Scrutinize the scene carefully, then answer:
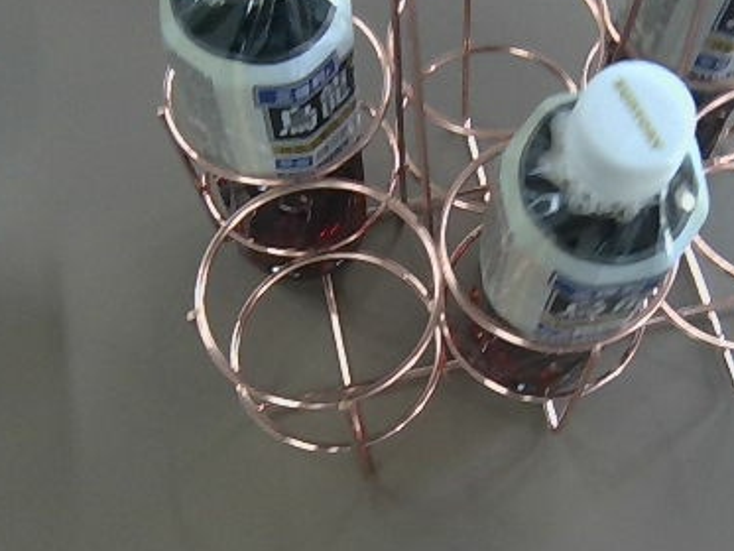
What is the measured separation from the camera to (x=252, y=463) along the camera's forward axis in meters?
0.403

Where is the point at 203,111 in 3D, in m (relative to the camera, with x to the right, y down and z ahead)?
(-0.057, -0.058, 0.337)

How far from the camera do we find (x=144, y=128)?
0.473 meters

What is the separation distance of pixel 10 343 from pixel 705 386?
0.317 meters

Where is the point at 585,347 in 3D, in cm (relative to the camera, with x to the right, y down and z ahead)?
(7.7, 2.5, 31.7)

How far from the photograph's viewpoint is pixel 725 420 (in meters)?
0.392

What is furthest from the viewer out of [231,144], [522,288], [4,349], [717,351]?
[4,349]

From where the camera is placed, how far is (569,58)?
47.1 centimetres

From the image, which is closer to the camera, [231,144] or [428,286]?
[231,144]

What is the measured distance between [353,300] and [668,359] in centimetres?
14.7

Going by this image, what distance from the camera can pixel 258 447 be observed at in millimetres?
405

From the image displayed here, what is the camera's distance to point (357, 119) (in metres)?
0.364

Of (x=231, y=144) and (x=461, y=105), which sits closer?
(x=231, y=144)

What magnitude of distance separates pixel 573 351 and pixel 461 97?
0.181 meters

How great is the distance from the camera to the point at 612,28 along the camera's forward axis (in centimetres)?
44.0

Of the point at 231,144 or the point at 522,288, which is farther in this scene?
the point at 231,144

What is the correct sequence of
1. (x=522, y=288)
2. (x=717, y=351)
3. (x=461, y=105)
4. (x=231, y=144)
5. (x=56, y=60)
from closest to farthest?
(x=522, y=288) < (x=231, y=144) < (x=717, y=351) < (x=461, y=105) < (x=56, y=60)

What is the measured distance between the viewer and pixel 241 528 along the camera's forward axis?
15.44 inches

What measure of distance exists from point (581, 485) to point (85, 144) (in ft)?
0.952

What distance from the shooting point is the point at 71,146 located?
47.2 cm

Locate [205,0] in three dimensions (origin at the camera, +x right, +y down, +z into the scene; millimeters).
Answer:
(-51, -87, 308)

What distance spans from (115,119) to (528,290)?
268 millimetres

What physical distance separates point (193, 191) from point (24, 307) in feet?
0.311
